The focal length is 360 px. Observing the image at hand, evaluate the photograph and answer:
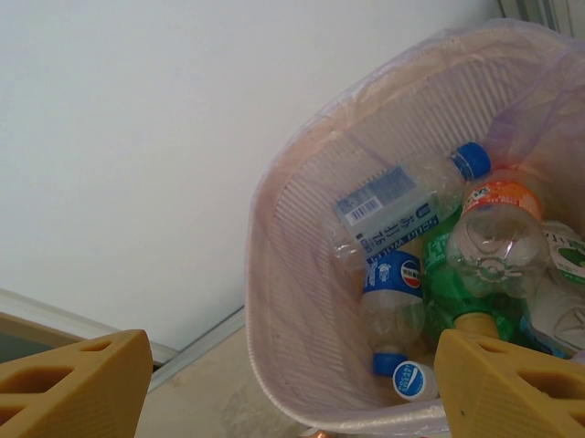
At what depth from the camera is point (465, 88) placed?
29.7cm

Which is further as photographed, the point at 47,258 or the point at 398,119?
the point at 47,258

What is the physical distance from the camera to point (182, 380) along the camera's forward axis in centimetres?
74.4

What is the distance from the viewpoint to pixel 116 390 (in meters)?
0.079

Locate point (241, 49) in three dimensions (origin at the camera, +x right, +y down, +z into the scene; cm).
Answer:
(-6.4, -22.2, 47.5)

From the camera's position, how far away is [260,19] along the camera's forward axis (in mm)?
456

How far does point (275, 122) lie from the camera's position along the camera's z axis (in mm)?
555

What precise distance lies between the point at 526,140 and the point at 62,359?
33.6cm

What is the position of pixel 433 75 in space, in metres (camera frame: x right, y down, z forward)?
(0.120, -0.118, 0.299)

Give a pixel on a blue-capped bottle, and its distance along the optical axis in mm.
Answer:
(402, 205), 328 mm

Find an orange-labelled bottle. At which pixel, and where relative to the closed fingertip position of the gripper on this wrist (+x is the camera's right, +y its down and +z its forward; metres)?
(498, 228), offset (0.149, -0.025, 0.162)

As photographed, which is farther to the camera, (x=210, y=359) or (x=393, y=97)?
(x=210, y=359)

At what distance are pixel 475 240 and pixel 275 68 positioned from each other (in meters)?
0.363

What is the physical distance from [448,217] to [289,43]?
0.312 m

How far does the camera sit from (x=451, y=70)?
0.290 meters

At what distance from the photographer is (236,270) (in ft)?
2.471

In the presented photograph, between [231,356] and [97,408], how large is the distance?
0.662 metres

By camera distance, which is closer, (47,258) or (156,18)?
(156,18)

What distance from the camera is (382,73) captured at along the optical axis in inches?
12.08
